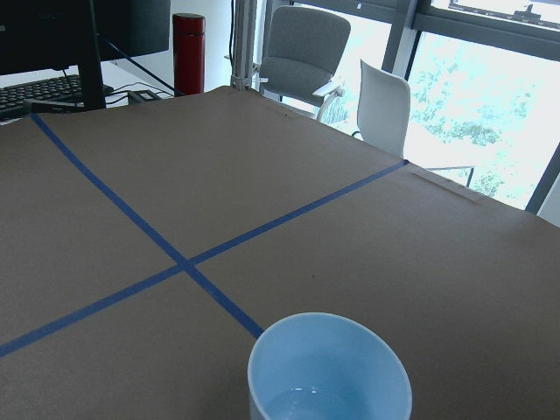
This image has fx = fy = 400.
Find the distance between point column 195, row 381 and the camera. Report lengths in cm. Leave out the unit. 27.6
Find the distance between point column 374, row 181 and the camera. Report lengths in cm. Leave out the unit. 56.5
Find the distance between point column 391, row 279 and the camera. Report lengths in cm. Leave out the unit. 39.2
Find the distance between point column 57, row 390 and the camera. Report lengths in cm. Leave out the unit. 25.8
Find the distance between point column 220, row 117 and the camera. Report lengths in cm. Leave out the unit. 70.4
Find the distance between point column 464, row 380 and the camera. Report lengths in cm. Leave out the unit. 30.3
